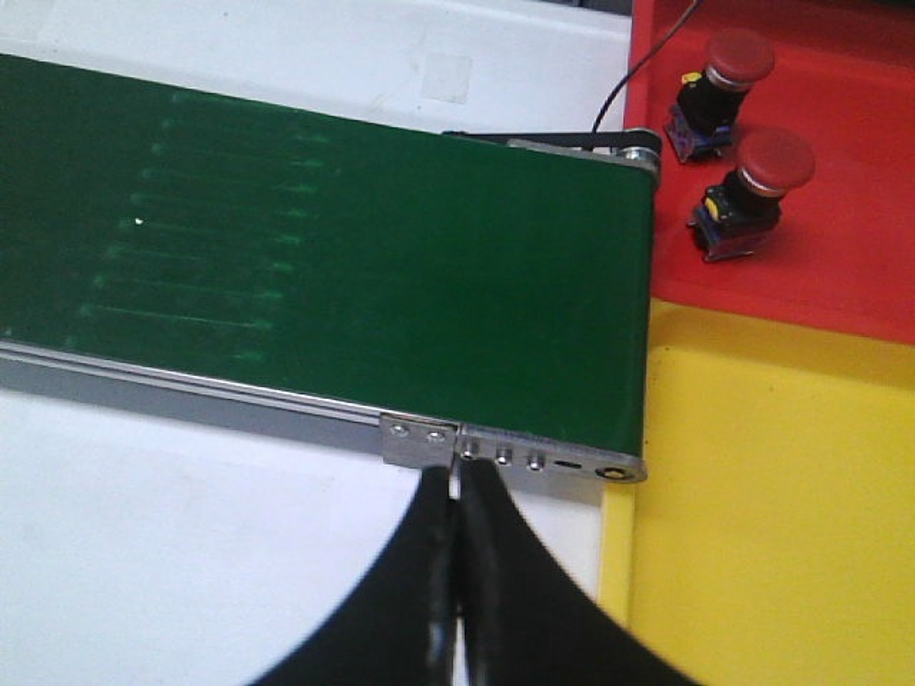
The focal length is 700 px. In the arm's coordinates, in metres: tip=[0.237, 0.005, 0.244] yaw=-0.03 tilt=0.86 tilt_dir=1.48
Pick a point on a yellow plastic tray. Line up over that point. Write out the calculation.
Yellow plastic tray: at (761, 550)
Spot straight below the gripper: (434, 643)
Error right in the picture ≈ 0.159 m
Error up in the picture ≈ 0.041 m
Picture right, in the arm's axes = (cos(yaw), sin(yaw)) = (cos(-0.03), sin(-0.03)) = (1.000, -0.030)
Picture up, in the arm's axes = (-sin(yaw), cos(yaw)) = (0.030, 1.000)
Move = error right × picture right + error up × picture up = 0.159 × (1.000, -0.030) + 0.041 × (0.030, 1.000) = (0.160, 0.036) m
Target = tip + move = (0.237, 0.005) + (0.160, 0.036) = (0.397, 0.041) m
Length of the move = √(0.160² + 0.036²) = 0.164 m
Already lined up (within 0.02 m)? 0.164 ≥ 0.02, so no
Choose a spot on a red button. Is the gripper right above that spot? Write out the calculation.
Red button: at (741, 56)
Spot straight below the gripper: (434, 643)
Error right in the picture ≈ 0.165 m
Error up in the picture ≈ 0.286 m
Picture right, in the arm's axes = (cos(yaw), sin(yaw)) = (cos(-0.03), sin(-0.03)) = (1.000, -0.030)
Picture up, in the arm's axes = (-sin(yaw), cos(yaw)) = (0.030, 1.000)
Move = error right × picture right + error up × picture up = 0.165 × (1.000, -0.030) + 0.286 × (0.030, 1.000) = (0.174, 0.281) m
Target = tip + move = (0.237, 0.005) + (0.174, 0.281) = (0.411, 0.286) m
Length of the move = √(0.174² + 0.281²) = 0.331 m
Lined up (within 0.02 m)? 0.331 ≥ 0.02, so no
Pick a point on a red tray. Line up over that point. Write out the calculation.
Red tray: at (834, 270)
Spot straight below the gripper: (434, 643)
Error right in the picture ≈ 0.235 m
Error up in the picture ≈ 0.199 m
Picture right, in the arm's axes = (cos(yaw), sin(yaw)) = (cos(-0.03), sin(-0.03)) = (1.000, -0.030)
Picture up, in the arm's axes = (-sin(yaw), cos(yaw)) = (0.030, 1.000)
Move = error right × picture right + error up × picture up = 0.235 × (1.000, -0.030) + 0.199 × (0.030, 1.000) = (0.241, 0.192) m
Target = tip + move = (0.237, 0.005) + (0.241, 0.192) = (0.478, 0.197) m
Length of the move = √(0.241² + 0.192²) = 0.308 m
Already lined up (within 0.02 m)? 0.308 ≥ 0.02, so no
